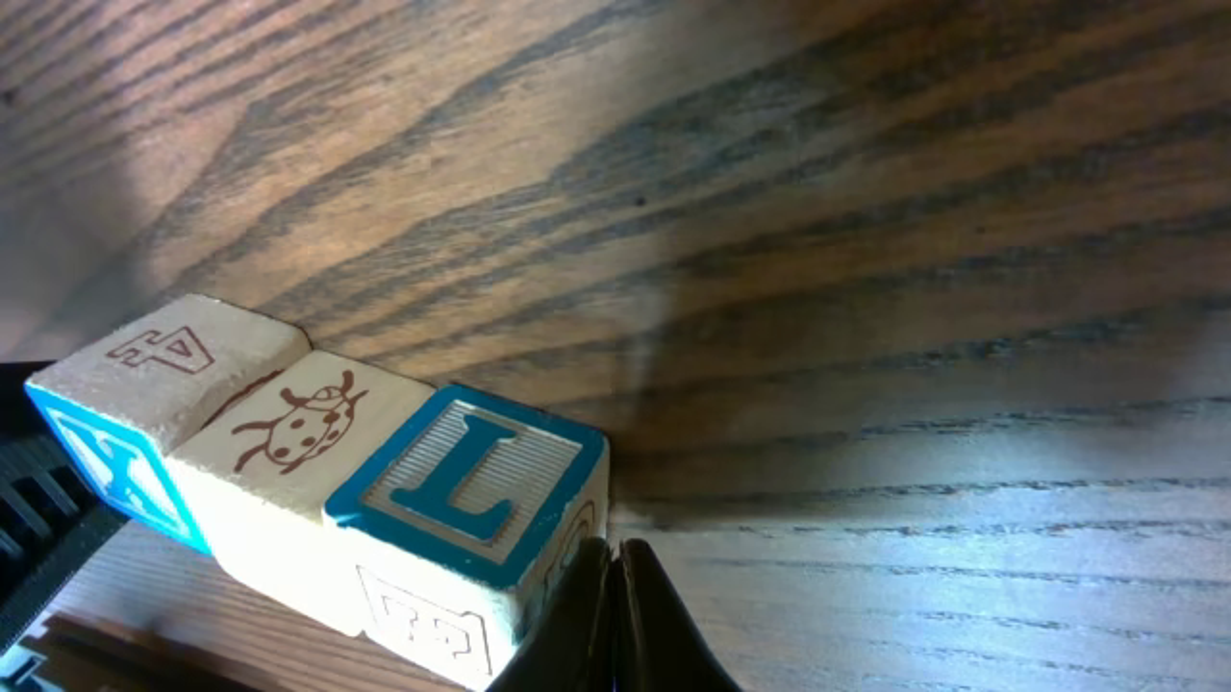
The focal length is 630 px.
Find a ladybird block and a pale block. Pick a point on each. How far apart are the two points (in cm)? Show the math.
Ladybird block: at (272, 458), depth ≈ 9.1 cm
Pale block: at (129, 395), depth ≈ 9.6 cm
Gap in the image plane ≈ 2.7 cm
Depth gap = 9.6 - 9.1 = 0.5 cm
Total distance = √(gap in the image plane² + depth gap²) = √(2.7² + 0.5²) = 2.7 cm
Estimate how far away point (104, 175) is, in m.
0.112
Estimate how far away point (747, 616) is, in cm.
10.4
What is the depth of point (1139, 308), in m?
0.057
